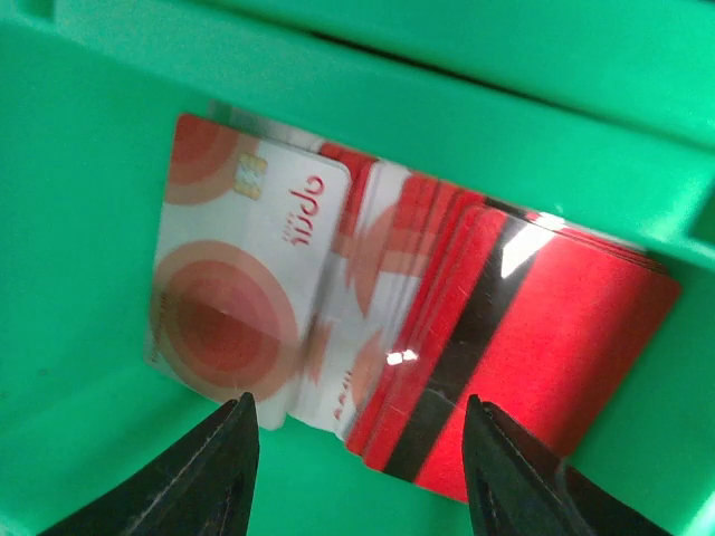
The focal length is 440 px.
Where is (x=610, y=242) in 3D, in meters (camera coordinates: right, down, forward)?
(0.062, -0.007, 0.107)

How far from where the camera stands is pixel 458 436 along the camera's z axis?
0.413 feet

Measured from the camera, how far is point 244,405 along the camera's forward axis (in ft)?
0.282

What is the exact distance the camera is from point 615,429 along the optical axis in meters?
0.113

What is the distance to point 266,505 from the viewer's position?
0.127 metres

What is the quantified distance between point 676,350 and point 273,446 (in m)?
0.116

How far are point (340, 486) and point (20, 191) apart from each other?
0.116m

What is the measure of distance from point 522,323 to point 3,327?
0.418 feet

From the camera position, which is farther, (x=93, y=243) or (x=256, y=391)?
(x=256, y=391)

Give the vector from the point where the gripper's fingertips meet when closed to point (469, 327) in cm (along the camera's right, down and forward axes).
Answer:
(2.9, -1.8, 2.1)

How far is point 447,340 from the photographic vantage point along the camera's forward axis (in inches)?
4.69

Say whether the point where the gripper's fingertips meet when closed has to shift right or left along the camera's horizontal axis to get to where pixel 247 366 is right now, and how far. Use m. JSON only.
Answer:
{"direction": "left", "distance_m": 0.035}

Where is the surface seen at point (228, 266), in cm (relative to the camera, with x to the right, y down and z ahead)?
(-3.9, -0.2, 13.0)

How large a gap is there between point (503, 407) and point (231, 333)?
0.271 feet

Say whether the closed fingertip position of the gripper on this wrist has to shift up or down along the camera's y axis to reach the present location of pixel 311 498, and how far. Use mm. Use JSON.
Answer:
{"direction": "down", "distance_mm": 36}

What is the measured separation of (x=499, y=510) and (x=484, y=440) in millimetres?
12

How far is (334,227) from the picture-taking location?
0.117 meters

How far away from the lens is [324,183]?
0.377ft

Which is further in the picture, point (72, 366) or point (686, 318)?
point (72, 366)

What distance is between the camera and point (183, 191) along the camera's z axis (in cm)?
13.0

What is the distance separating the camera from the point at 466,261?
11.2 cm

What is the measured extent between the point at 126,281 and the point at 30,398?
39 mm

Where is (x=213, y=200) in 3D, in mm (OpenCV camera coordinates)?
(-42, -21, 127)

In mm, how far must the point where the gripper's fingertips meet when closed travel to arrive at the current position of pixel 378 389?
33
